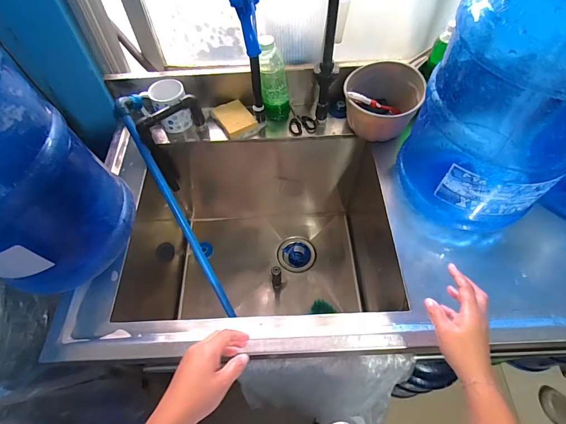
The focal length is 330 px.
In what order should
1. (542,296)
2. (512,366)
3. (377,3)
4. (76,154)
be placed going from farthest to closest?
1. (512,366)
2. (377,3)
3. (542,296)
4. (76,154)

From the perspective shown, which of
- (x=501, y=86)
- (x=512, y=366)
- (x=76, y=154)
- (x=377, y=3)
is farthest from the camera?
(x=512, y=366)

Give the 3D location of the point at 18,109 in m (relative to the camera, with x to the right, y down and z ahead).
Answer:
(-0.330, -0.127, 0.408)

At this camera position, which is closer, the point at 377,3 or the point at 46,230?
the point at 46,230

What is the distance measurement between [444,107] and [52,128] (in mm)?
567

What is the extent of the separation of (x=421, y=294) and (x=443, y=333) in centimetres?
13.3

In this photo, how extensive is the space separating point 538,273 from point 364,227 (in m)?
0.480

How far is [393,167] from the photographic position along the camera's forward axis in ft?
2.375

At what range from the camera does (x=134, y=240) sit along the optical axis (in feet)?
3.134

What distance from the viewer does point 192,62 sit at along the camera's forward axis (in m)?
0.893

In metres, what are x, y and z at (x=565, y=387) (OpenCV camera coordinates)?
(1.050, 0.655, 1.249)

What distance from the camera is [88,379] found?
720 mm

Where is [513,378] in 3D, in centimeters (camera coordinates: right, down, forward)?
(86.9, 62.9, 126.1)

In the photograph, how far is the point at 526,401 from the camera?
4.035 feet

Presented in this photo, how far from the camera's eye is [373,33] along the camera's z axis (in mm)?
817

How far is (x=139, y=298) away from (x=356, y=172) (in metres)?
0.699

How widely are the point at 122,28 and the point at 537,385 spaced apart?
185.7cm

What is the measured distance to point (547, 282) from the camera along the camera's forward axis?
0.606 metres

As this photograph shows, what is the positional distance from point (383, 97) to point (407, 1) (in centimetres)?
22.2

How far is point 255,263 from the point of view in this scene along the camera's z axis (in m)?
1.021

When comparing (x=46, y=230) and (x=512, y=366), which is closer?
(x=46, y=230)

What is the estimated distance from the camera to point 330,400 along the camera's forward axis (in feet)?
2.785

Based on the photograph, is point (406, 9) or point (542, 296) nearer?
point (542, 296)
